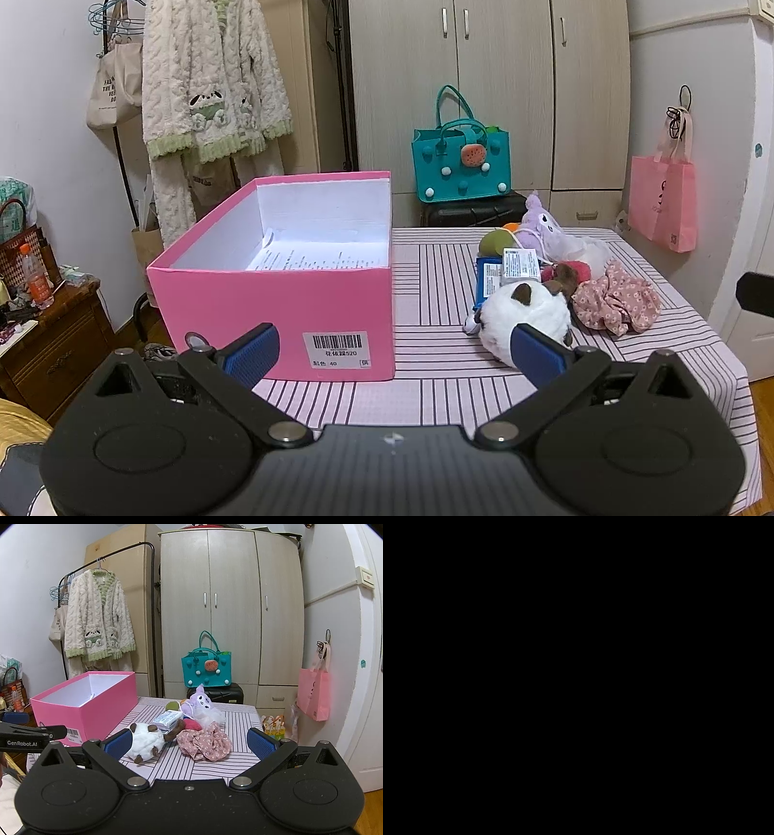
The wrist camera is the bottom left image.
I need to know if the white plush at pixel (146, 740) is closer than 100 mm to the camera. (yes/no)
no

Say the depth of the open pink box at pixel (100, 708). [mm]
About 378 mm.

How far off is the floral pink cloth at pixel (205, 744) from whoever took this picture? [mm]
It's about 314 mm away.

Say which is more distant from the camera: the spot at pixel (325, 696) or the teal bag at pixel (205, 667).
Looks like the teal bag at pixel (205, 667).

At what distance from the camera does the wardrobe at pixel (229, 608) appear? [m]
Its depth is about 1.059 m.

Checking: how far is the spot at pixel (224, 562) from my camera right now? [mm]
It's 956 mm away.

